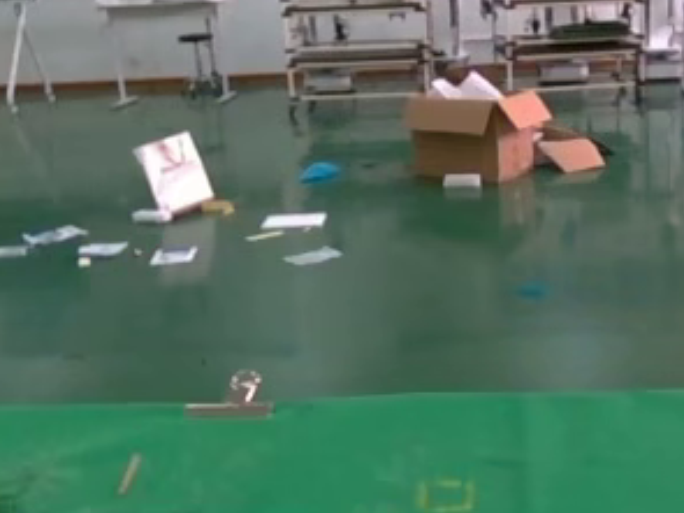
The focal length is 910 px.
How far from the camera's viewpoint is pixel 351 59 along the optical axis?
6250mm

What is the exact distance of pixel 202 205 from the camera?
4392mm

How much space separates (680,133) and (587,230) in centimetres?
178.8

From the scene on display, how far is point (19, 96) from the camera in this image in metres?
7.010

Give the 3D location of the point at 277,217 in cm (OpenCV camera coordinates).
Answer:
(-27.5, -17.8, 418.3)

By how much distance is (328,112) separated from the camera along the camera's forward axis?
6.159 m

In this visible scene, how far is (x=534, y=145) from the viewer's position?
4.615m

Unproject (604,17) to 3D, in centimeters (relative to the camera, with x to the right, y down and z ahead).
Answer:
(179.8, -165.2, 604.5)

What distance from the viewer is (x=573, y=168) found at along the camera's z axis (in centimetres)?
446.6

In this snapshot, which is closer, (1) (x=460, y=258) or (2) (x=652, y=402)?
(2) (x=652, y=402)

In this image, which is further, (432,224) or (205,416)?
(432,224)

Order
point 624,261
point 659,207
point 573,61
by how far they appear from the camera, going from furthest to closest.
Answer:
point 573,61
point 659,207
point 624,261

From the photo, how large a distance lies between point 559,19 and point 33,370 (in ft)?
14.640

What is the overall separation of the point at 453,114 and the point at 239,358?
6.338 feet

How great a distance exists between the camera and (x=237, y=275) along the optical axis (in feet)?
11.685

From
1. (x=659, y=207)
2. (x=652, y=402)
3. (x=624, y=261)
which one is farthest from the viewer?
(x=659, y=207)

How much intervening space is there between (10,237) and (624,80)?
4.148 metres

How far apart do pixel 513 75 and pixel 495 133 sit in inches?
79.82

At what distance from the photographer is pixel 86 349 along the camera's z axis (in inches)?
120.04

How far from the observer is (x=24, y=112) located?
670.2 cm

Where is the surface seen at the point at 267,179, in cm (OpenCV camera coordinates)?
(-36.3, -39.5, 480.8)

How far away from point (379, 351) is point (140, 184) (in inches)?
93.80
